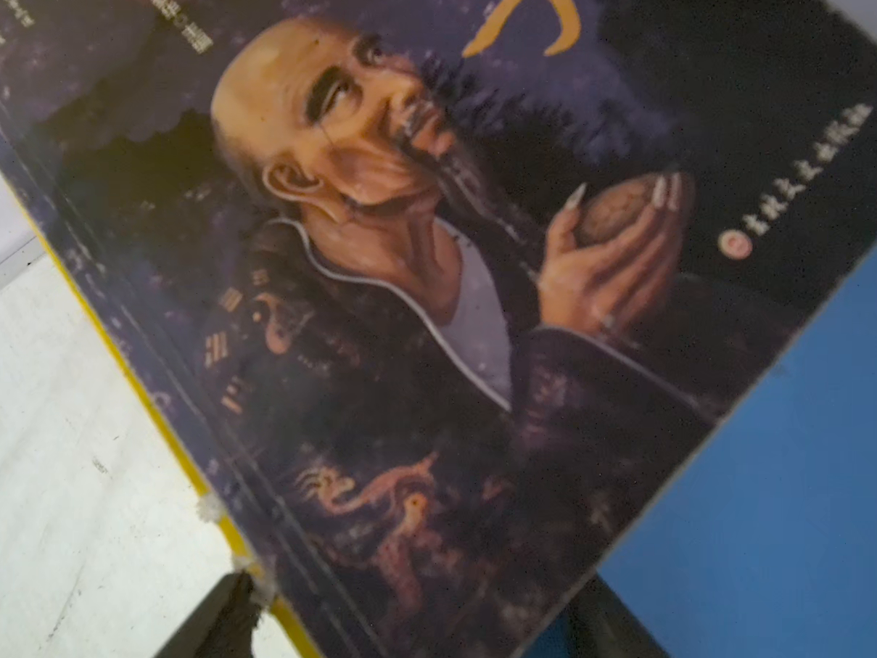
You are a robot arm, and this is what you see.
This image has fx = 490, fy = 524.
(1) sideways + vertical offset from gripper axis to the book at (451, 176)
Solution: Right 10 mm, up 69 mm.
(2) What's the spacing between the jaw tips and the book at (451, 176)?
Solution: About 75 mm.
